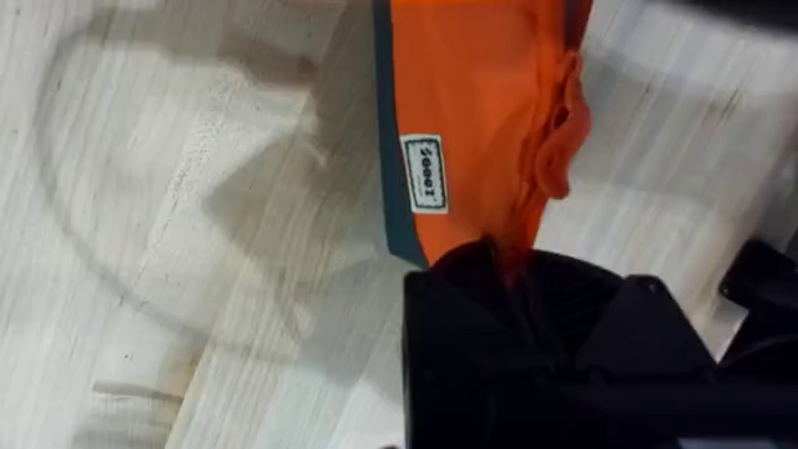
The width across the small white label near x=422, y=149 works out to 17 mm.
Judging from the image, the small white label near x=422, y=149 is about 34 mm long.
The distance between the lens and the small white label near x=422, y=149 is 197 mm.
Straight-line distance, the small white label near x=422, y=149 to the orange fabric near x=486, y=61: 44 mm.
